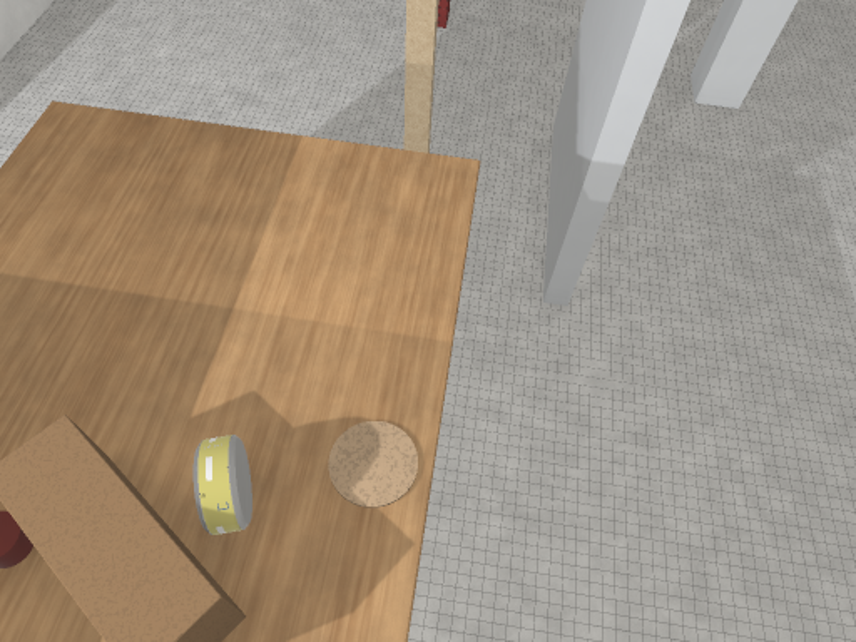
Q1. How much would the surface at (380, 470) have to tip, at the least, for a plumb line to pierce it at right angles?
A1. 0 degrees

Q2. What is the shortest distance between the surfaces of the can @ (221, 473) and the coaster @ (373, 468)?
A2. 7.5 cm

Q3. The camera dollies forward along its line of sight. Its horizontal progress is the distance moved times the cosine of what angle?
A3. 56 degrees

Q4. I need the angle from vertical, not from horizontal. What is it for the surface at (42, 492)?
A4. 90 degrees

